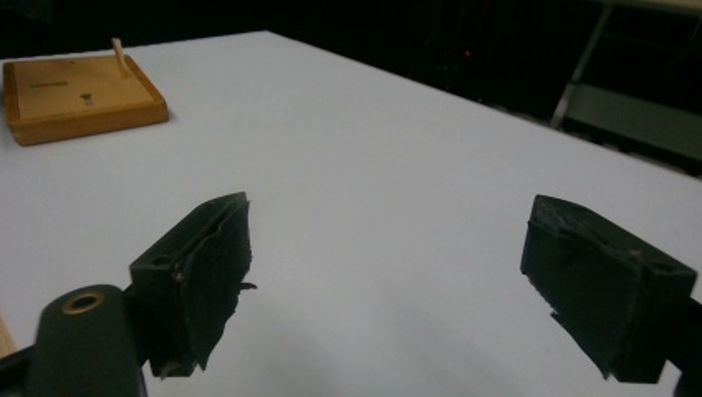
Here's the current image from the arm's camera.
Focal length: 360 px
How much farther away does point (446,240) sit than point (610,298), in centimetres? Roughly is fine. 19
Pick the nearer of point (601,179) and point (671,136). point (601,179)
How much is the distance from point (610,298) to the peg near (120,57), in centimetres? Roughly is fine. 48
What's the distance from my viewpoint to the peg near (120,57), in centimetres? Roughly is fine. 40
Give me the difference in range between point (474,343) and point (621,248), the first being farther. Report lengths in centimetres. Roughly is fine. 13
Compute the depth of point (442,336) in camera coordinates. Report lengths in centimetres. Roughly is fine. 19
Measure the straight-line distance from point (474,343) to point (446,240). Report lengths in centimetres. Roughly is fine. 8
